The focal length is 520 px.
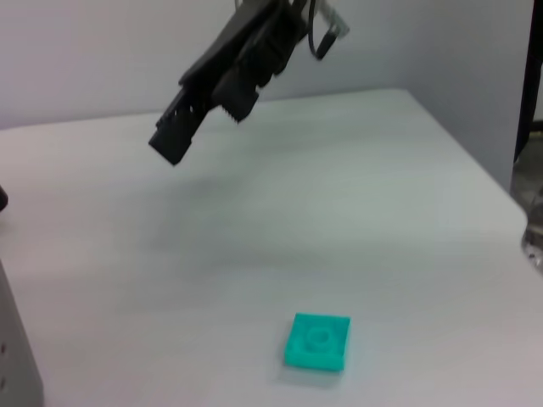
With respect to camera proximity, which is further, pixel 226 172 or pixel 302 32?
pixel 226 172

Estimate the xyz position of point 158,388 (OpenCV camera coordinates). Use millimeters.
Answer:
(-56, 95, 272)

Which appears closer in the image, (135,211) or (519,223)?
(519,223)

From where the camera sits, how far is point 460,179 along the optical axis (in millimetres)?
450

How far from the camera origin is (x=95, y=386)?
27.8cm

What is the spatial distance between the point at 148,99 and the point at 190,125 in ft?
1.652

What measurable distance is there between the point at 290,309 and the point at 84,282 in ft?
0.499

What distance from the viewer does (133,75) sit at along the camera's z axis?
0.734 metres

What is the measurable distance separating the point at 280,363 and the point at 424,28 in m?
0.571

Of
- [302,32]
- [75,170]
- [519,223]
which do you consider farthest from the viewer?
[75,170]

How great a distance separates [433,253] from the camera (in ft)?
1.160

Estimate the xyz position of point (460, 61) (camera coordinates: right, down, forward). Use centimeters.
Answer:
(26.8, -20.1, 72.0)

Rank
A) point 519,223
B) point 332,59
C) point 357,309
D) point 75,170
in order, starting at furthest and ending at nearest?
point 332,59, point 75,170, point 519,223, point 357,309

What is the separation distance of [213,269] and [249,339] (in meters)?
0.080

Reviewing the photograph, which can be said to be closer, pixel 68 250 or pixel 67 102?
pixel 68 250

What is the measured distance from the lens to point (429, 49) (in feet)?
2.337

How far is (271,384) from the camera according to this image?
26.5 cm

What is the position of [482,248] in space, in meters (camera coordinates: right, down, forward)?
(0.147, 0.028, 0.354)

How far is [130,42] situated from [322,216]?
1.461 feet

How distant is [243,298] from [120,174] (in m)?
0.268

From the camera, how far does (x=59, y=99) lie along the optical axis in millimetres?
745

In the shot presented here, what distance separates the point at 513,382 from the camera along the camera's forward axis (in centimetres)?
25.1

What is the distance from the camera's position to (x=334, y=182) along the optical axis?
467 millimetres
